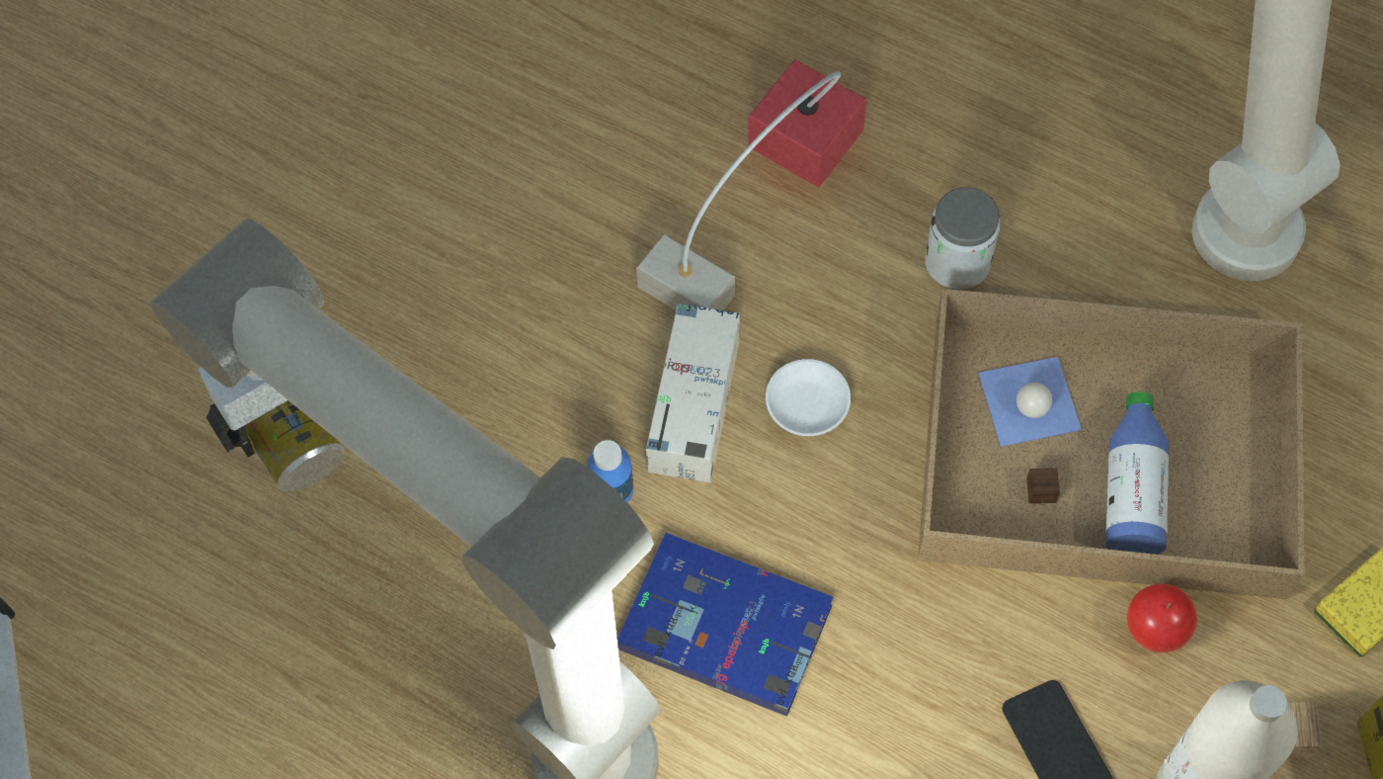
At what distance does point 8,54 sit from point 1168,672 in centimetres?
159.0

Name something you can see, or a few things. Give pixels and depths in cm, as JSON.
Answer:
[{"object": "block", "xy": [1043, 485], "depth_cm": 221.1}, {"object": "book", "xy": [725, 624], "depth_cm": 215.5}]

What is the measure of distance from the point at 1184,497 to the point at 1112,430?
0.360 feet

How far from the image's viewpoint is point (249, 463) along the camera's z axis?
2.278 metres

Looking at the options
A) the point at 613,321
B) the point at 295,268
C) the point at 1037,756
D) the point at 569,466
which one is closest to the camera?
the point at 569,466

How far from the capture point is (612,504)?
59.38 inches

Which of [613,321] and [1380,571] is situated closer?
[1380,571]

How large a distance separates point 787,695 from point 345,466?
1.860 ft

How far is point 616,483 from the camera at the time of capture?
218.4cm

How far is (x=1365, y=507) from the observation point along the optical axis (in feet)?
7.311

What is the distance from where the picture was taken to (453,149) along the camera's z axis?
245.3 centimetres

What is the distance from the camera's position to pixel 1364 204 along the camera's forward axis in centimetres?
239.5

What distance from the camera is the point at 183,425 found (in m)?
2.299

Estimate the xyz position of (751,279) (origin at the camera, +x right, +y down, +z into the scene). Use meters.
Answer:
(0.070, -0.129, 2.367)

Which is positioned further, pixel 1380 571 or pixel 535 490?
pixel 1380 571

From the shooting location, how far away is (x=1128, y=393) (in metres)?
2.291

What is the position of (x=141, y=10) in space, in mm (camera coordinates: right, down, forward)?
(-696, -480, 2552)

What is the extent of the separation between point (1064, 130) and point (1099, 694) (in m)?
0.708
